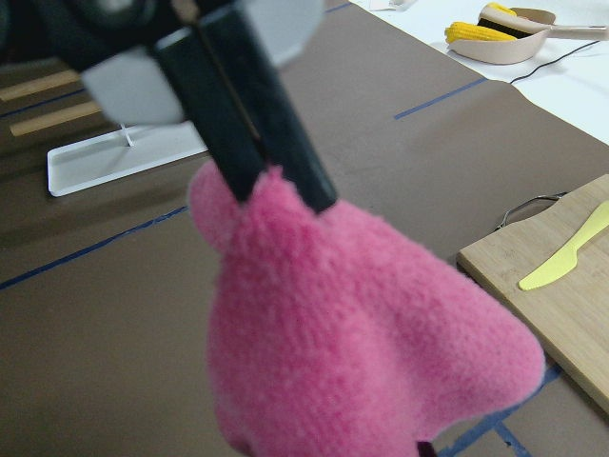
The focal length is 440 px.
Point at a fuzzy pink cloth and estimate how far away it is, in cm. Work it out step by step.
Position in the image: (352, 345)
Edge pixels: (213, 309), (503, 309)
Span in pixels = 503 − 213 = 290 px
Actual span ≈ 7.7 cm
Depth = focal length × actual span / span in pixels = 440 × 7.7 / 290 = 11.7 cm
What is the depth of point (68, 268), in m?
0.524
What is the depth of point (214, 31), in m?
0.082
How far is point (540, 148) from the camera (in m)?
0.609
